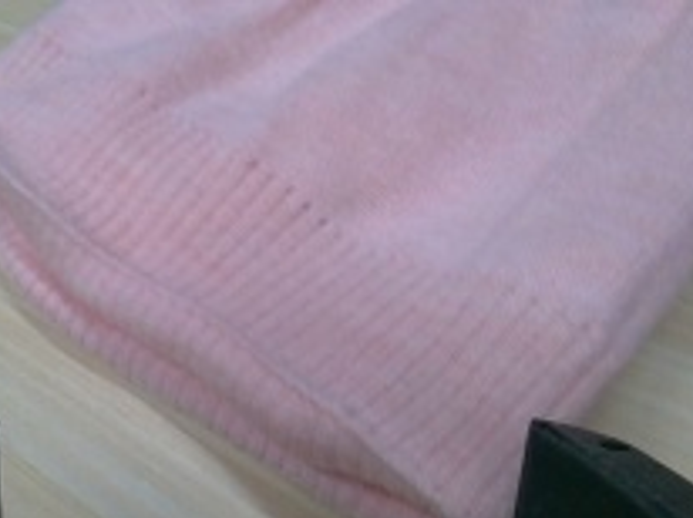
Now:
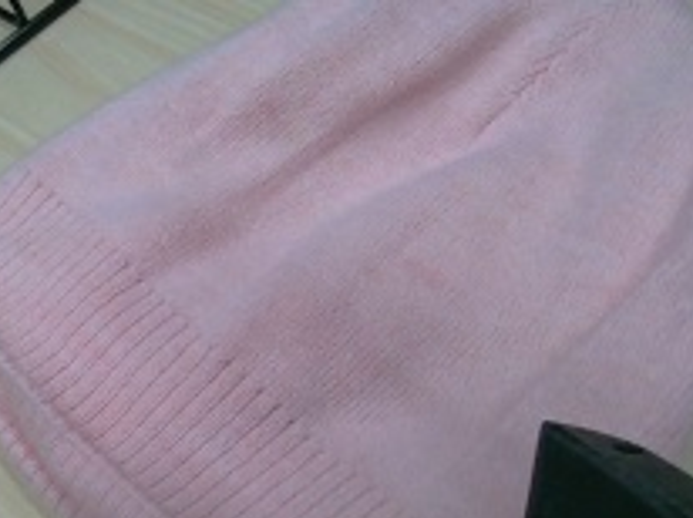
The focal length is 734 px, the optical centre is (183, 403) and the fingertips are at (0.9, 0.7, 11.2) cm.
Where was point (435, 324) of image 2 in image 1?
[462, 115]
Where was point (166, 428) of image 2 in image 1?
[195, 237]
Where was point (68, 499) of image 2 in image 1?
[96, 322]
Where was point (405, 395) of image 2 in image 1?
[437, 189]
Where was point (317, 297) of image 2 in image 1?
[341, 95]
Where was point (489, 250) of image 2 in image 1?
[512, 39]
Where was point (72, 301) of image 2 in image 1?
[89, 130]
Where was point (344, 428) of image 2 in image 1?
[377, 225]
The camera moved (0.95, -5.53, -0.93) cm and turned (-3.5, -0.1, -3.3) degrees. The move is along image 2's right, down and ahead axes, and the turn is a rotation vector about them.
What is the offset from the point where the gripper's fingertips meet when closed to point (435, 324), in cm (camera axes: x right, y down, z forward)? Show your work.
Same point in image 1: (462, 115)
Lens distortion: small
With the camera's turn undone = (462, 115) rotated by (3.5, 0.1, 3.3) degrees = (489, 79)
Disparity in y = 79 - 324 = -245 px
Pixels from centre = 79 - 403 = -324 px
Depth = (focal length * move down - pixels from centre * move ahead) / disparity = (734 * (-5.53) - (-324) * (-0.93)) / (-245) = (-4059.02 - 301.32) / (-245) = -4360.34 / (-245) = 17.8 cm
Right of the camera = (x - centre x) * depth / focal length = (435 - 183) * 17.8 / 734 = 6.1 cm
Down from the camera = (y - centre y) * depth / focal length = (324 - 403) * 17.8 / 734 = -1.9 cm
From the fingertips = (right, down, depth) - fingertips = (6.1, -1.9, 17.8) - (0.9, 0.7, 11.2) = (5.2, -2.6, 6.6) cm
If I closed now, would that point be between the fingertips? no
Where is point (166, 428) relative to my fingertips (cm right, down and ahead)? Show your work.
Same point in image 1: (195, 237)
Lens distortion: small
With the camera's turn undone = (195, 237) rotated by (3.5, 0.1, 3.3) degrees = (207, 190)
Disparity in y = 190 - 428 = -238 px
Pixels from centre = 190 - 403 = -213 px
Depth = (focal length * move down - pixels from centre * move ahead) / disparity = (734 * (-5.53) - (-213) * (-0.93)) / (-238) = (-4059.02 - 198.09) / (-238) = -4257.11 / (-238) = 17.9 cm
Right of the camera = (x - centre x) * depth / focal length = (166 - 183) * 17.9 / 734 = -0.4 cm
Down from the camera = (y - centre y) * depth / focal length = (428 - 403) * 17.9 / 734 = 0.6 cm
From the fingertips = (right, down, depth) - fingertips = (-0.4, 0.6, 17.9) - (0.9, 0.7, 11.2) = (-1.3, -0.1, 6.7) cm
If I closed now, would that point be between the fingertips? no
